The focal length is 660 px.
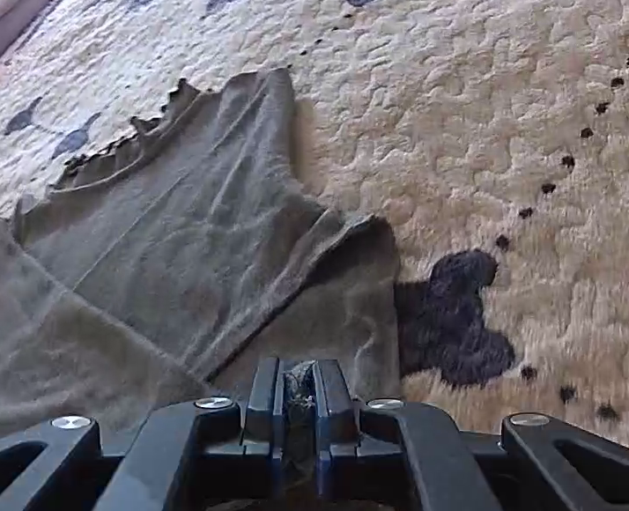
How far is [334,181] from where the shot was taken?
306mm

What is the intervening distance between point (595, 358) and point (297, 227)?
138mm

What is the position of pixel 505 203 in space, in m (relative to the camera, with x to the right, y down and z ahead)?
(0.074, -0.019, 0.249)

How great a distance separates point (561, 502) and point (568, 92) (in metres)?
0.229

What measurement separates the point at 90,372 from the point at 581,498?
0.278 metres

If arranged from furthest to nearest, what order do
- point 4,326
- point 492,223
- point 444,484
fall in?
point 4,326 → point 492,223 → point 444,484

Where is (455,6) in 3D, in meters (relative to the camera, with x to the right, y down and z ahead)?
(0.082, -0.142, 0.356)

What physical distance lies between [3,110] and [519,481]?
2.873 feet

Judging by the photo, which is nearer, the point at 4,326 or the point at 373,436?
the point at 373,436

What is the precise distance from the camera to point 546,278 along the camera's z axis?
0.715 feet

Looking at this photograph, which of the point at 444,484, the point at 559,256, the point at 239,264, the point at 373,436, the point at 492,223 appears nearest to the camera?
the point at 444,484

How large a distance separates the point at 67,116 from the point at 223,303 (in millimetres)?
462

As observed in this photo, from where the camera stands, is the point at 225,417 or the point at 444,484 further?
the point at 225,417

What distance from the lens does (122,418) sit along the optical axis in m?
0.273

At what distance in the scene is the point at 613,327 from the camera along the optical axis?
19.2 cm

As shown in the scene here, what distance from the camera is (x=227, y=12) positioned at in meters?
0.574

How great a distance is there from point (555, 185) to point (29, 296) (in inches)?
12.22

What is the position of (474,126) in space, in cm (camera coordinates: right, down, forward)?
(7.1, -5.7, 28.3)

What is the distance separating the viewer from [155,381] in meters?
0.271

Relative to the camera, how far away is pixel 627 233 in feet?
0.679

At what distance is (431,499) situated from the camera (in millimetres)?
71

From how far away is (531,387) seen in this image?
0.196 metres
